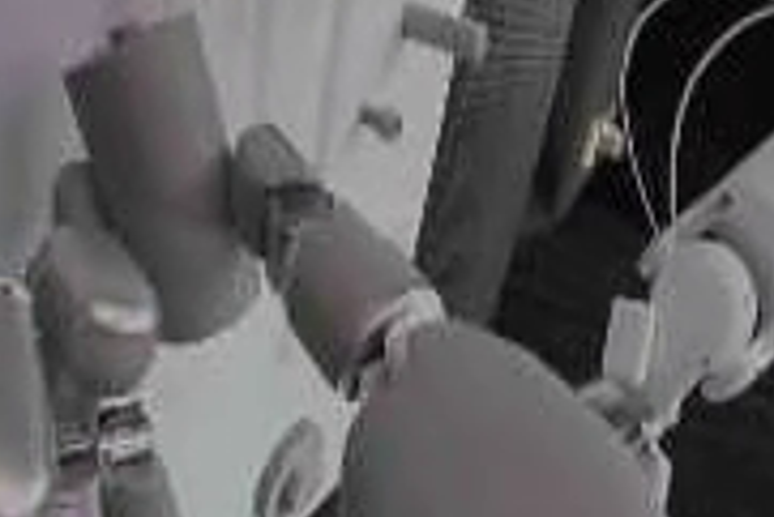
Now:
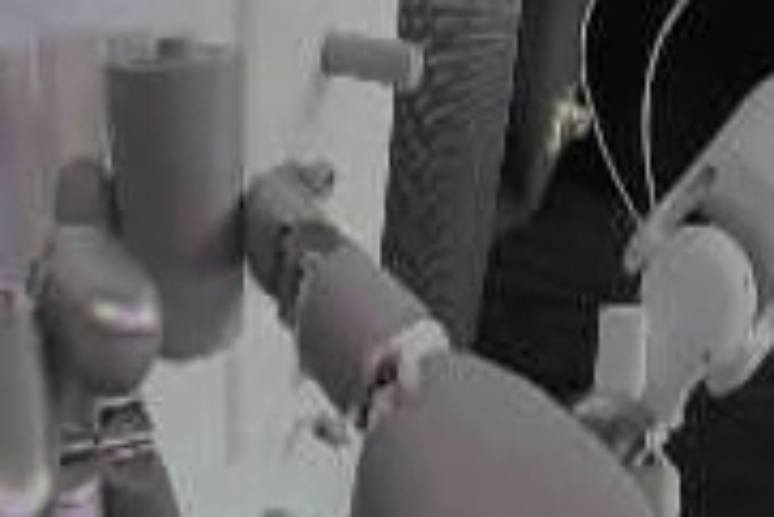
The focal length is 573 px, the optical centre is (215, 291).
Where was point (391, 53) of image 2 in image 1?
[457, 29]
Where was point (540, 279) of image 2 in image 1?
[558, 290]
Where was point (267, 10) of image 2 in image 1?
out of view
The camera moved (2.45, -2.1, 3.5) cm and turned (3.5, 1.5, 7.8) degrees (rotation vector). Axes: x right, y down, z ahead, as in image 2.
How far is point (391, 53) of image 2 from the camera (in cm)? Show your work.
In image 1: (457, 29)
Lens distortion: too large to triangulate
Depth ≈ 21.6 cm
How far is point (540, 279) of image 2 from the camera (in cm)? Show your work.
In image 1: (558, 290)
Lens distortion: too large to triangulate
Depth ≈ 185.8 cm
